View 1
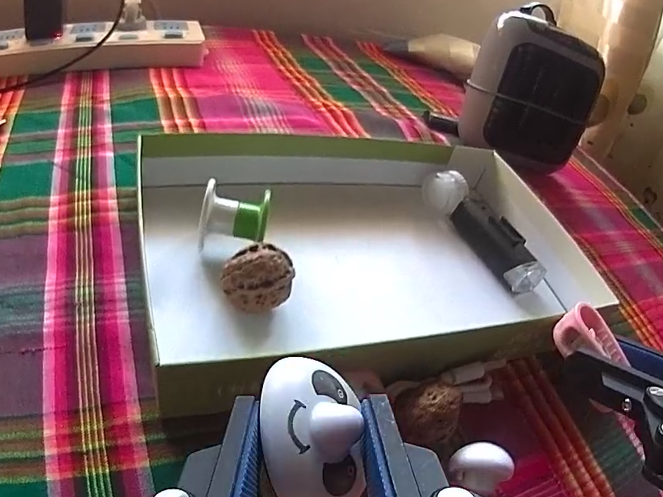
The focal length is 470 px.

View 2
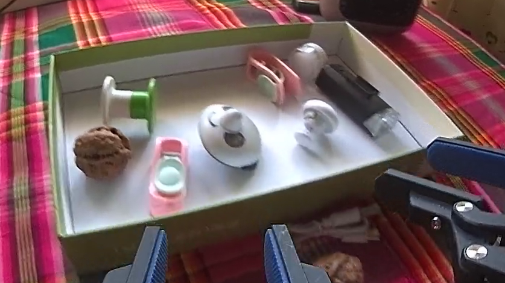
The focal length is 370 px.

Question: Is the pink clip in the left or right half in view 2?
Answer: Left

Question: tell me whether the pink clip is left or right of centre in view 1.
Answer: Right

